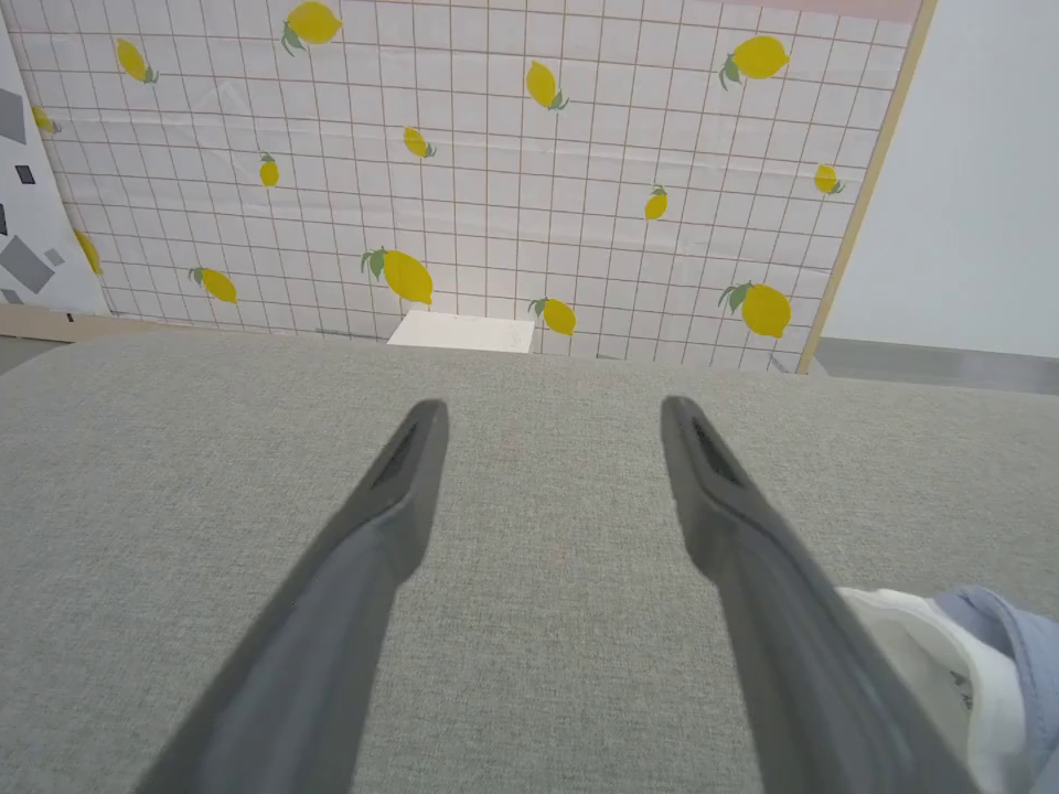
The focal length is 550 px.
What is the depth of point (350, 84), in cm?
70.3
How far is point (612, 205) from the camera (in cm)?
75.6
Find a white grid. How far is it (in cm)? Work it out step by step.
Pixel: (513, 211)
Endpoints: (57, 133), (857, 195)
Apparent span = sqrt((857 - 57)^2 + (195 - 133)^2) = 802 px
True span: about 112.7 cm
Distance = focal length * true span / apparent span = 550 * 112.7 / 802 = 77.3 cm
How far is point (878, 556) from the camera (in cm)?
23.6
